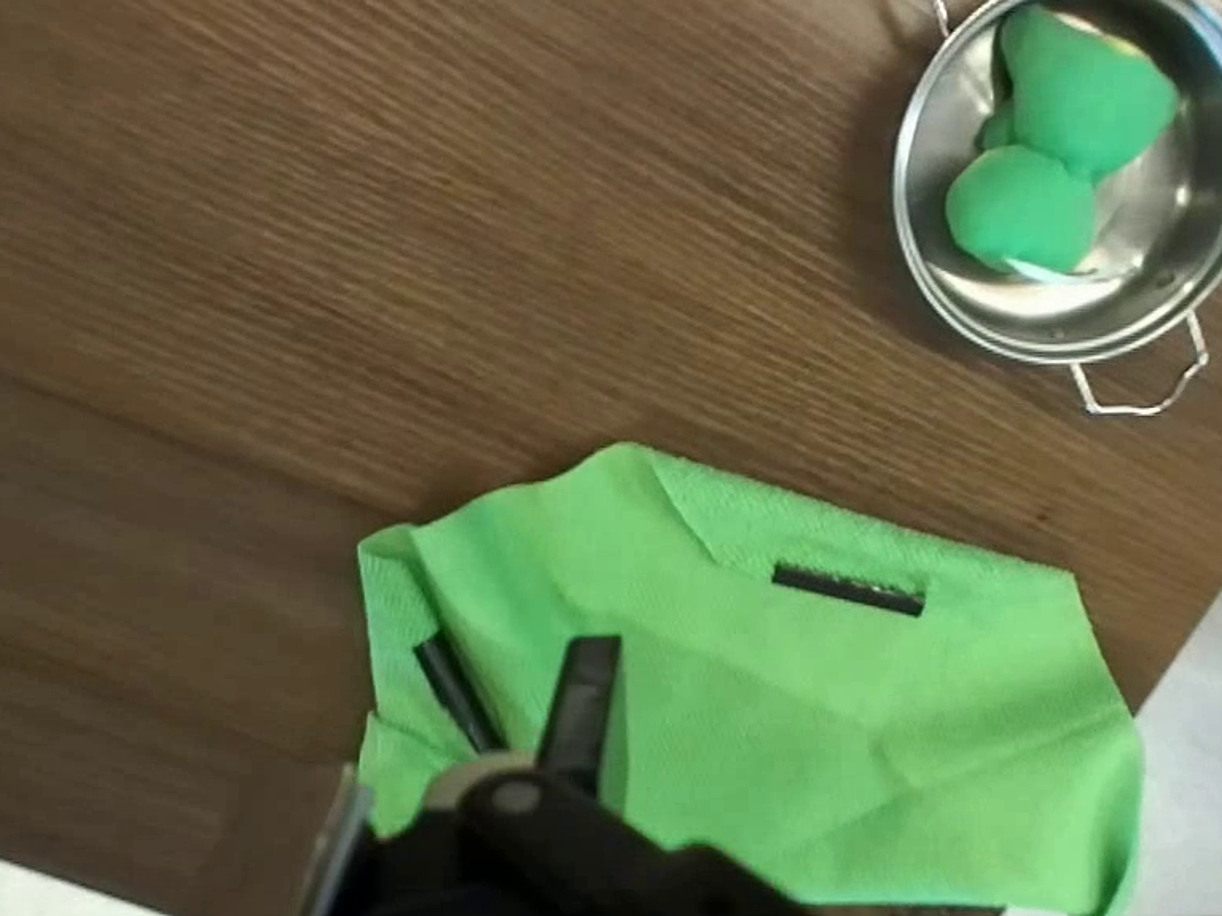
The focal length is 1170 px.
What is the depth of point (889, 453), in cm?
37.3
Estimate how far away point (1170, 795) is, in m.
1.29
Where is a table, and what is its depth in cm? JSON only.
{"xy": [367, 290], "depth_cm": 34.7}
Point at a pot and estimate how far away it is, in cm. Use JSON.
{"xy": [1171, 225], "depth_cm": 34.9}
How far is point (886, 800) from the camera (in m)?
0.41
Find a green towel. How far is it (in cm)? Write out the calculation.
Location: (783, 704)
Edge pixels: (366, 617), (1141, 740)
Span in pixels = √((1141 − 366)² + (740 − 617)²) = 785 px
Actual span ≈ 26.4 cm
Distance from the camera = focal length × actual span / span in pixels = 1170 × 26.4 / 785 = 39.3 cm
